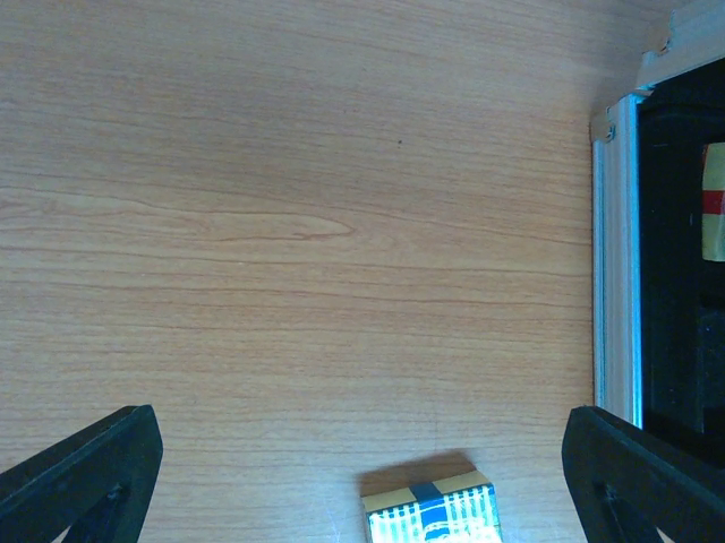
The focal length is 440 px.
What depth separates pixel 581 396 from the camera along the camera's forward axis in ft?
0.824

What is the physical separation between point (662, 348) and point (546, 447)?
0.082 m

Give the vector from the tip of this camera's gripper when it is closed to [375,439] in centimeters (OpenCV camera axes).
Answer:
(0.8, 5.2, 13.5)

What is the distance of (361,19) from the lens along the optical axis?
9.55 inches

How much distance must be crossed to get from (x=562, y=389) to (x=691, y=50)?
17.5 centimetres

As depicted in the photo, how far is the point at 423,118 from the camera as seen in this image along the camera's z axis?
24.5 cm

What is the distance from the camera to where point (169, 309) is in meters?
0.217

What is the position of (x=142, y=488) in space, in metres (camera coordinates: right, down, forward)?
(-0.044, 0.043, 0.088)

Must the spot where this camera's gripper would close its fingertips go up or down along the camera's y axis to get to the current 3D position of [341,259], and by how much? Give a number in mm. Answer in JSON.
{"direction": "up", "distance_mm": 42}

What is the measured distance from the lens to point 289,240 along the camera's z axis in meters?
0.229

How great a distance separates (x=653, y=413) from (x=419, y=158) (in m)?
0.185

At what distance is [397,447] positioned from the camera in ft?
0.760

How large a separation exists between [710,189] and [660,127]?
50mm

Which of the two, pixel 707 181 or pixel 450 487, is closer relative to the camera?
pixel 450 487

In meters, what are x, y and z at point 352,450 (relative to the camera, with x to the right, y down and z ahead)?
(-0.003, 0.091, 0.228)

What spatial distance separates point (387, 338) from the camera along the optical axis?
234 mm

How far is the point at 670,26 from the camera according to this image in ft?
0.661

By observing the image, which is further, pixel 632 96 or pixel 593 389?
pixel 593 389

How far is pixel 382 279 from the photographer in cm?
23.6

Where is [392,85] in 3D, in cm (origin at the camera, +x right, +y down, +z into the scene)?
(1.9, -10.4, 24.3)

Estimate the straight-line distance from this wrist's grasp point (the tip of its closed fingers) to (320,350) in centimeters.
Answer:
13.5

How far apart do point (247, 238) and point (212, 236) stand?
17 millimetres

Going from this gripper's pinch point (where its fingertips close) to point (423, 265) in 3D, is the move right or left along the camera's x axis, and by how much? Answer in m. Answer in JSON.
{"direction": "right", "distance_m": 0.034}

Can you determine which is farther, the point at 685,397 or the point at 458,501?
the point at 685,397

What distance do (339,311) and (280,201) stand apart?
6.4 centimetres
